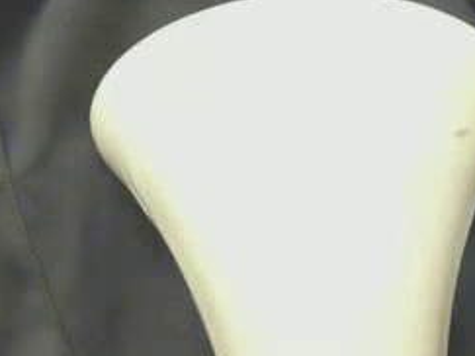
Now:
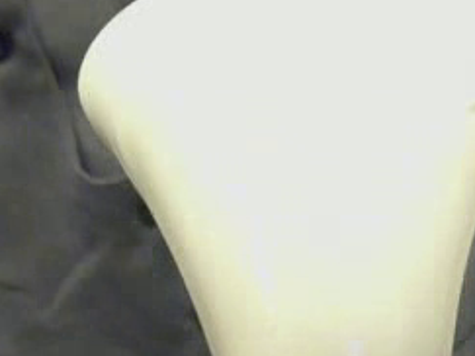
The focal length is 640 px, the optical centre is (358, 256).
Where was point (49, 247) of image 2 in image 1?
out of view
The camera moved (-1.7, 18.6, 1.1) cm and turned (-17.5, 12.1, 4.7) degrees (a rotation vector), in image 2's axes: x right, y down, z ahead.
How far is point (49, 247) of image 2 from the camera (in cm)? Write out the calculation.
In image 1: out of view, so can't triangulate
Estimated depth ≈ 27.5 cm
